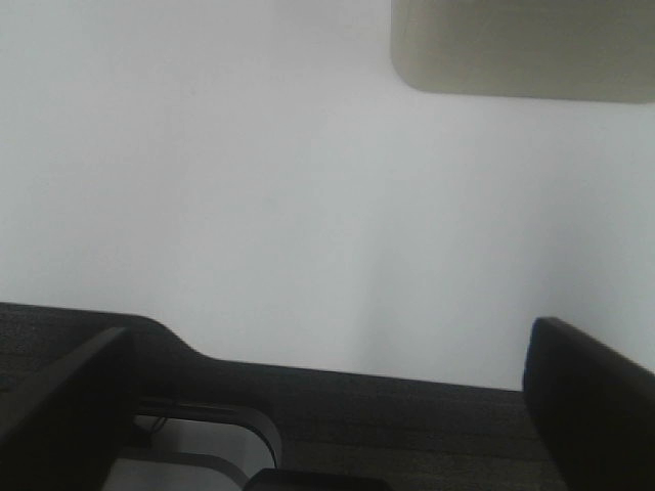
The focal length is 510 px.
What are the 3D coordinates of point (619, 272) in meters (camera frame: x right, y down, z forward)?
(0.202, 0.031, 0.358)

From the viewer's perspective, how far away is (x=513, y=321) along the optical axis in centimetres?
35.5

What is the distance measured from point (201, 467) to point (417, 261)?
39.4 centimetres

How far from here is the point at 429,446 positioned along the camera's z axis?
1.075m

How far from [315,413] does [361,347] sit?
791mm

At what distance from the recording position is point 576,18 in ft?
0.791

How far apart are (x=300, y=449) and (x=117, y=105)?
34.99 inches

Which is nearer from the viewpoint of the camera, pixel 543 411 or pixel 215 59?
pixel 543 411

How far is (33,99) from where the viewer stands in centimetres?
38.9

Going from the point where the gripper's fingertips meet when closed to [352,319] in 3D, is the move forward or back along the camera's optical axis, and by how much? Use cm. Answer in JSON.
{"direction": "forward", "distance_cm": 23.8}

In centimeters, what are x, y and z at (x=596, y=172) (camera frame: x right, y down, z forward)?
(19.2, -4.0, 36.9)

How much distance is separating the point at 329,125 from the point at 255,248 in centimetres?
10.6

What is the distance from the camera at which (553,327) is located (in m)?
0.111

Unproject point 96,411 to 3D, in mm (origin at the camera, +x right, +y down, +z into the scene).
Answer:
(-45, 36, 100)

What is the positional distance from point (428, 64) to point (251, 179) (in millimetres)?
146

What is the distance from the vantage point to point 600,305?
355mm

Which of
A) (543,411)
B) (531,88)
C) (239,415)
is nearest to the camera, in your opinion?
(543,411)

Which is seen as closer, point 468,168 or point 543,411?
point 543,411

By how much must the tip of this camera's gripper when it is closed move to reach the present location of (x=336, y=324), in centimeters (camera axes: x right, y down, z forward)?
(0.6, 3.6, 23.7)

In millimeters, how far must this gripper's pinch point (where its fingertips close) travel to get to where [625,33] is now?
234

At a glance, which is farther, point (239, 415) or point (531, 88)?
point (239, 415)

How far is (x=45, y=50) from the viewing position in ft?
1.295

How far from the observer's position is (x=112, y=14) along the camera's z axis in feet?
1.304

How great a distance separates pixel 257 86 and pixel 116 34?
117 millimetres

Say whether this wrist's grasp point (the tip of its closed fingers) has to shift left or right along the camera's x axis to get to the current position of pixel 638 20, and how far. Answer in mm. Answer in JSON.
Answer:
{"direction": "right", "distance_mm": 143}

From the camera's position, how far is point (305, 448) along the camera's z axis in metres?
1.074

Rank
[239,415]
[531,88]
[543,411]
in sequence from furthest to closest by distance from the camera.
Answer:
[239,415]
[531,88]
[543,411]
